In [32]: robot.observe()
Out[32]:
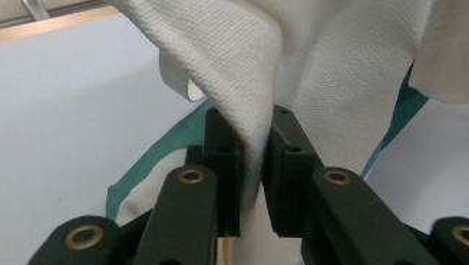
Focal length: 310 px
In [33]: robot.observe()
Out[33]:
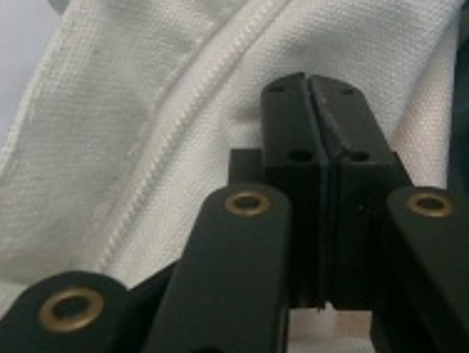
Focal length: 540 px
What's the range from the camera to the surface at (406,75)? 0.110 m
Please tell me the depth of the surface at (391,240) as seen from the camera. 0.075 m
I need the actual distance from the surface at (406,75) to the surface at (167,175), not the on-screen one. 0.056 m
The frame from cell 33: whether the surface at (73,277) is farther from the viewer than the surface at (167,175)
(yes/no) no
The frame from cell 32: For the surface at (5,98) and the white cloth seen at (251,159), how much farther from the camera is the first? 0.196 m
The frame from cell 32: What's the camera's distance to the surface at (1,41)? 0.349 m
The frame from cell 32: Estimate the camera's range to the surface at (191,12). 0.077 m
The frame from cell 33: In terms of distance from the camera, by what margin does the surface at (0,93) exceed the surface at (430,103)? 0.042 m
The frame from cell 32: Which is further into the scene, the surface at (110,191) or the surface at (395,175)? the surface at (395,175)
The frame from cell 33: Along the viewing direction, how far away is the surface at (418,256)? 0.066 m
